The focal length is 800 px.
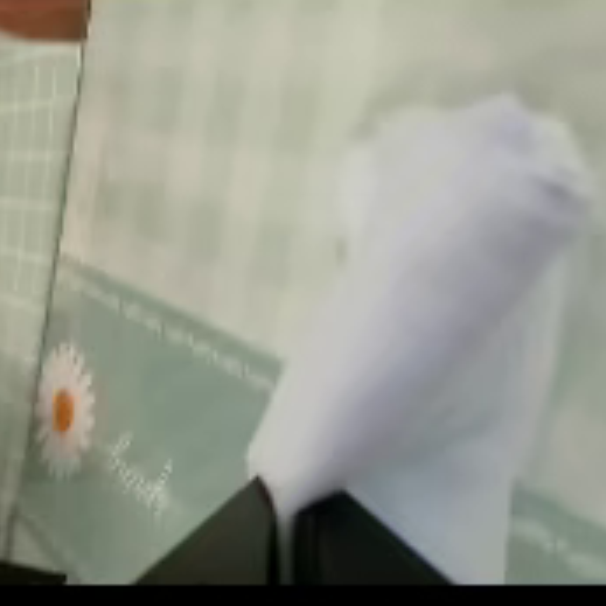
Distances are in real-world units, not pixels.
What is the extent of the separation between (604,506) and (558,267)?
3.94 inches

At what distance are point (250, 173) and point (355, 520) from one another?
377 mm

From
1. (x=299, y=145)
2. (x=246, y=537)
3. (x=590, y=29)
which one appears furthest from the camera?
(x=299, y=145)

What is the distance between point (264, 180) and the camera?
1.634 ft

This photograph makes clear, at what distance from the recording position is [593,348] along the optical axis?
33.2 cm

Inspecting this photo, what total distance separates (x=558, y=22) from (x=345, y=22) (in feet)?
0.465

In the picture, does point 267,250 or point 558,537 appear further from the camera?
point 267,250

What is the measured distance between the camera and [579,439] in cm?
33.8

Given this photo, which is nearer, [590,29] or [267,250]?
[590,29]

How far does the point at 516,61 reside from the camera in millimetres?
356

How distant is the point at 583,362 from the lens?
33.6cm

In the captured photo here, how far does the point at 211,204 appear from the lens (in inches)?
21.53

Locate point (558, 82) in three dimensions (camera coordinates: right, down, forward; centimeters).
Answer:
(10.6, -9.1, 34.0)

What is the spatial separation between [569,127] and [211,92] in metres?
0.284

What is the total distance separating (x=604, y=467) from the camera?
330 millimetres

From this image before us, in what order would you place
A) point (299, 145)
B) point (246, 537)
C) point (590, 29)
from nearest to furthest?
1. point (246, 537)
2. point (590, 29)
3. point (299, 145)

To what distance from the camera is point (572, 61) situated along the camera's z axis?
0.335 m

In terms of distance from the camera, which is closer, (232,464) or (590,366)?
(590,366)

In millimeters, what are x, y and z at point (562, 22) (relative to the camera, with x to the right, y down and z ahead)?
(106, -115, 339)

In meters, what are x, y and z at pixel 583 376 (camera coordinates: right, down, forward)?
(0.116, 0.031, 0.336)

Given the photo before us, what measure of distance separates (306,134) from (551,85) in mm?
161

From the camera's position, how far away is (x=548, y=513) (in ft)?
1.140

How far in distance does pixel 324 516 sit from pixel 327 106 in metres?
0.334
